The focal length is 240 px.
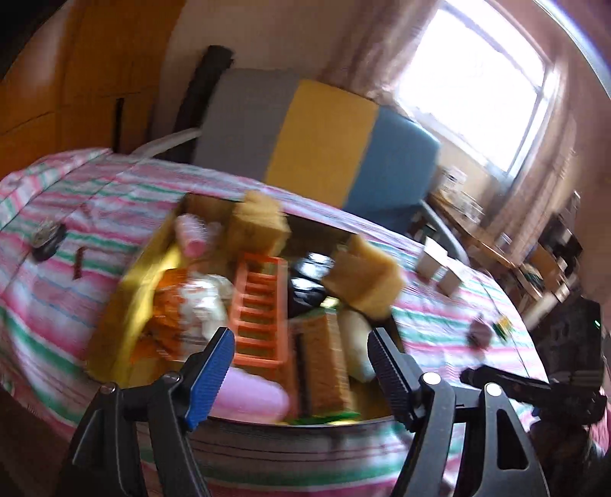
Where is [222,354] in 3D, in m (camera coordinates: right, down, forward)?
(-0.036, 0.040, 0.097)

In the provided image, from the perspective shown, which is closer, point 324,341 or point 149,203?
point 324,341

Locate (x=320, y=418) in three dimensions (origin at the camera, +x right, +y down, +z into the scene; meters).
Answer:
(0.015, 0.114, 0.151)

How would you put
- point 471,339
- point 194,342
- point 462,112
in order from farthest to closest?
point 462,112
point 471,339
point 194,342

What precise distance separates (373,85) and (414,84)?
1.436 feet

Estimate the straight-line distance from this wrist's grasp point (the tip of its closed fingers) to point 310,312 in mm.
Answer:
98

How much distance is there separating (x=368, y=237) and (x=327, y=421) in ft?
1.295

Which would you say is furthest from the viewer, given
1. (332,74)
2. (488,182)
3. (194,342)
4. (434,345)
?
(488,182)

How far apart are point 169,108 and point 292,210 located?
51.38 inches

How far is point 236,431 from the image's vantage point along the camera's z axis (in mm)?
150

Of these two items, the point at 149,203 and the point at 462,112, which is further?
the point at 462,112

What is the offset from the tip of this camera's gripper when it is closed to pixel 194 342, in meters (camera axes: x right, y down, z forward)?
(-0.082, 0.024, 0.032)

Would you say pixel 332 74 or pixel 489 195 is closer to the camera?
pixel 332 74

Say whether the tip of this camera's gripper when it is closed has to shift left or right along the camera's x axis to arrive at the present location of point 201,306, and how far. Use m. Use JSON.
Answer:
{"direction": "left", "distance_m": 0.078}

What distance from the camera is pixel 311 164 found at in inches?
37.60

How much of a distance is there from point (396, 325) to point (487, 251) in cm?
107.4

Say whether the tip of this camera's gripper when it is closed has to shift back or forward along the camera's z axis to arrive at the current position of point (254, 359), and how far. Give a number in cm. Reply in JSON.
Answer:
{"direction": "forward", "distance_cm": 4.4}

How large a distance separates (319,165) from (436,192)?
0.799 m

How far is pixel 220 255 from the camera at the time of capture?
0.295m

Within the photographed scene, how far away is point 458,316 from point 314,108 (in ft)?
3.102

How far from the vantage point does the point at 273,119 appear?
2.847 ft

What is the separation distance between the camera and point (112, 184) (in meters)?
0.340

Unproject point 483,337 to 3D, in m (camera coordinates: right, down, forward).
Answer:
(0.340, 0.131, 0.323)

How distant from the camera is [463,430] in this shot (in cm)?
18.9

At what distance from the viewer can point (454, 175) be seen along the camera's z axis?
111.6 centimetres

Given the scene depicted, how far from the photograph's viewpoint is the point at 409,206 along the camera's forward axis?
1032 millimetres

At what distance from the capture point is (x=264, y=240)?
10.29 inches
